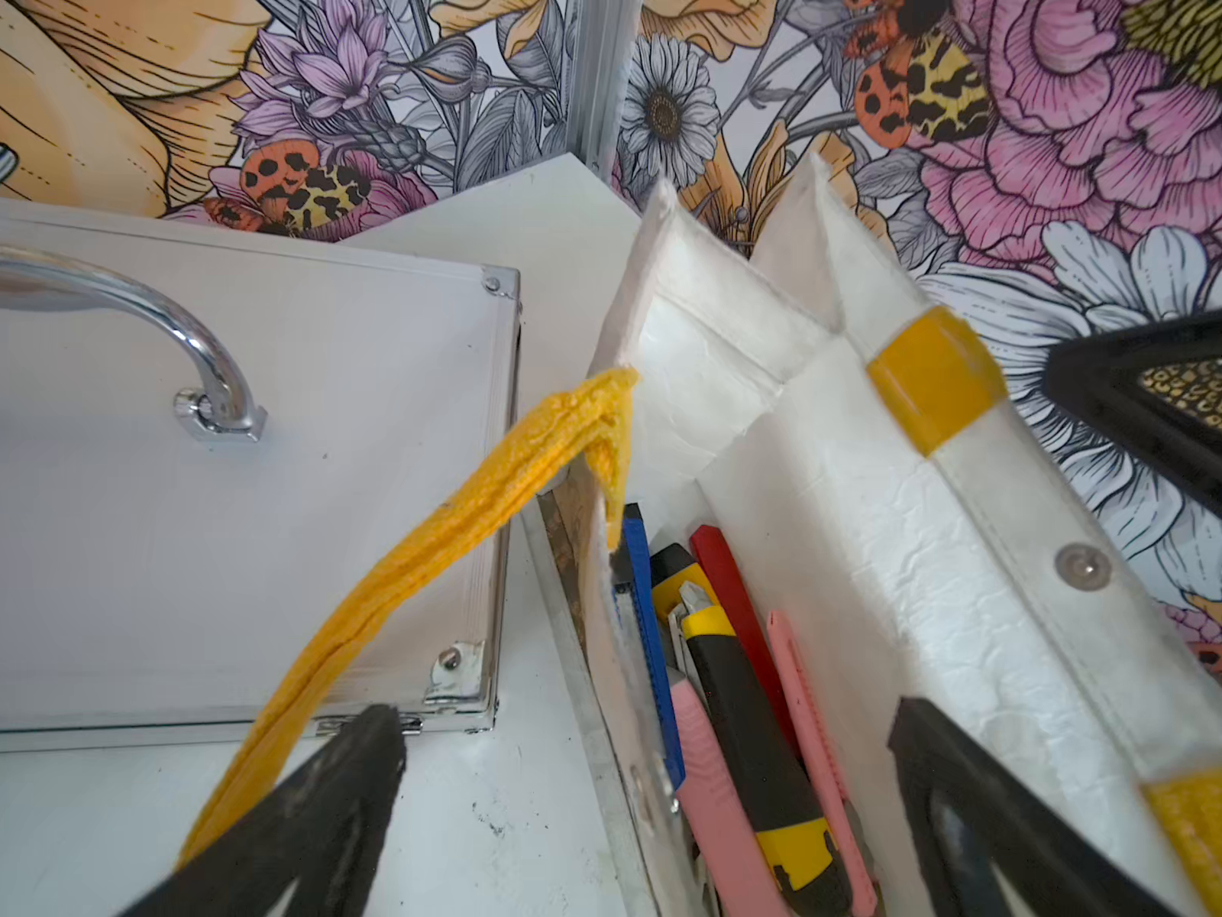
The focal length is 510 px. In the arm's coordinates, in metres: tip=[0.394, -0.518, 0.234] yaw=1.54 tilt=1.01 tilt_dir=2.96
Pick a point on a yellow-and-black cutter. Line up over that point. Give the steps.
Yellow-and-black cutter: at (803, 823)
Spot straight below the gripper: (556, 752)
Offset right in the picture ≈ 0.119 m
Offset up in the picture ≈ -0.029 m
Picture right, in the arm's axes = (cos(yaw), sin(yaw)) = (cos(1.54), sin(1.54)) = (0.031, 1.000)
Picture up, in the arm's axes = (-sin(yaw), cos(yaw)) = (-1.000, 0.031)
Move = offset right × picture right + offset up × picture up = 0.119 × (0.031, 1.000) + (-0.029) × (-1.000, 0.031) = (0.033, 0.118) m
Goal = tip + move = (0.394, -0.518) + (0.033, 0.118) = (0.427, -0.400) m
Distance to move = √(0.033² + 0.118²) = 0.123 m
Already lined up (within 0.02 m)? 0.123 ≥ 0.02, so no
